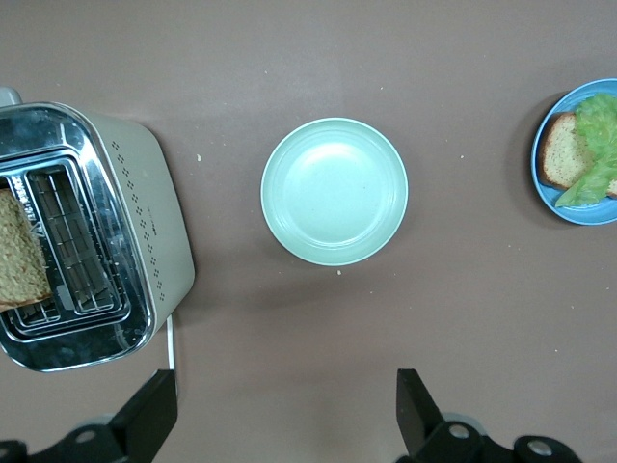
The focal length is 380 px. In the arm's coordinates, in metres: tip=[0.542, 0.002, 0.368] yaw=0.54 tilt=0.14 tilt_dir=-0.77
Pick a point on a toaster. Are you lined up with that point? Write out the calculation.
Toaster: pixel (89, 177)
Where the gripper would land: (294, 222)
Gap right in the picture ≈ -0.179 m
Gap up in the picture ≈ 0.079 m
Picture right, in the arm's axes = (cos(yaw), sin(yaw)) = (cos(0.54), sin(0.54)) = (0.858, 0.514)
Picture up, in the arm's axes = (-sin(yaw), cos(yaw)) = (-0.514, 0.858)
Move = gap right · picture right + gap up · picture up = -0.179 · (0.858, 0.514) + 0.079 · (-0.514, 0.858) = (-0.194, -0.024) m
Target = tip + move = (0.542, 0.002) + (-0.194, -0.024) = (0.348, -0.022) m
Distance to move = √((-0.194)² + (-0.024)²) = 0.195 m
Lined up (within 0.02 m)? 0.195 ≥ 0.02, so no
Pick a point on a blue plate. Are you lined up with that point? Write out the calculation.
Blue plate: pixel (335, 178)
Where the gripper would land: (294, 222)
Gap right in the picture ≈ 0.058 m
Gap up in the picture ≈ 0.058 m
Picture right, in the arm's axes = (cos(yaw), sin(yaw)) = (cos(0.54), sin(0.54)) = (0.858, 0.514)
Picture up, in the arm's axes = (-sin(yaw), cos(yaw)) = (-0.514, 0.858)
Move = gap right · picture right + gap up · picture up = 0.058 · (0.858, 0.514) + 0.058 · (-0.514, 0.858) = (0.020, 0.080) m
Target = tip + move = (0.542, 0.002) + (0.020, 0.080) = (0.562, 0.082) m
Distance to move = √(0.020² + 0.080²) = 0.082 m
Lined up (within 0.02 m)? 0.082 ≥ 0.02, so no
